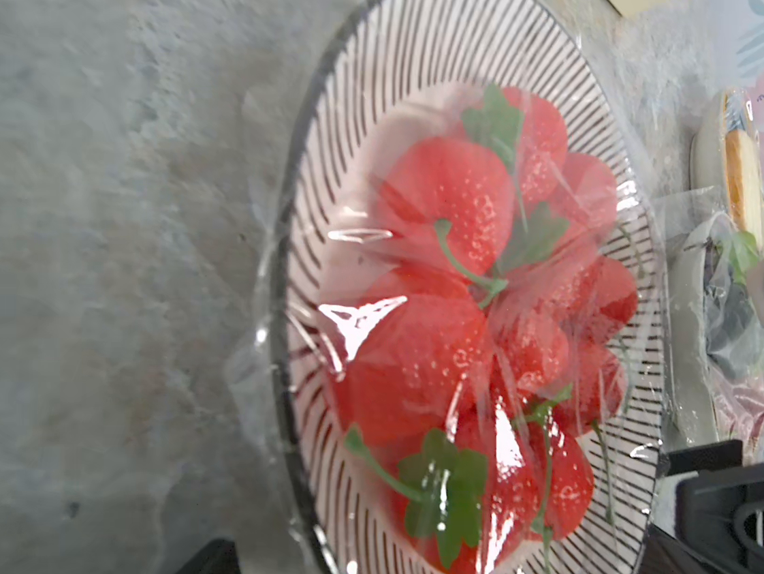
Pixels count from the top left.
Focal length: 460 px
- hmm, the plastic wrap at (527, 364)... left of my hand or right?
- Right.
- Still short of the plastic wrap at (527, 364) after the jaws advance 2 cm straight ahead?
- Yes.
